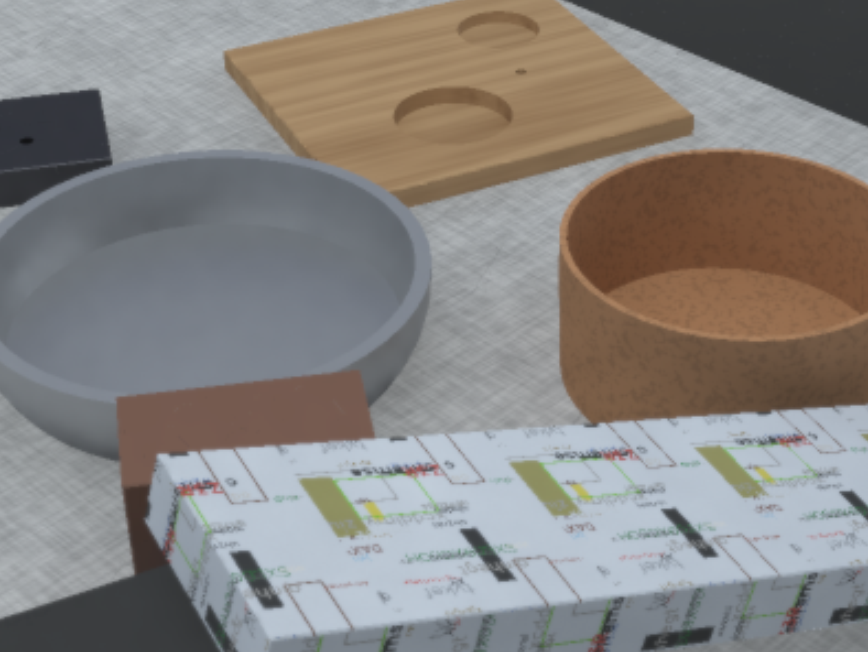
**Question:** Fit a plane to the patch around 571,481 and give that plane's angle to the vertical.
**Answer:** 74°

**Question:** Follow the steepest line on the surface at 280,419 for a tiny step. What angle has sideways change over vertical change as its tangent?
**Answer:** 90°

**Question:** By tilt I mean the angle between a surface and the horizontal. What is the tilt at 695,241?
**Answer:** 88°

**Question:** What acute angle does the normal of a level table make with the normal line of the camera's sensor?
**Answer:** 55°

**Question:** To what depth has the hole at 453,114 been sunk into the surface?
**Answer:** 0.7 cm

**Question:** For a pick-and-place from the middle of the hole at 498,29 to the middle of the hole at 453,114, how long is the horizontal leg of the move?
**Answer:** 7.0 cm

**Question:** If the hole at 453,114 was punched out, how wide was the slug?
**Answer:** 4.3 cm

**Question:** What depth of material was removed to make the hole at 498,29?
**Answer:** 0.5 cm

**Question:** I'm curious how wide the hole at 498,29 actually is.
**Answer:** 3.2 cm

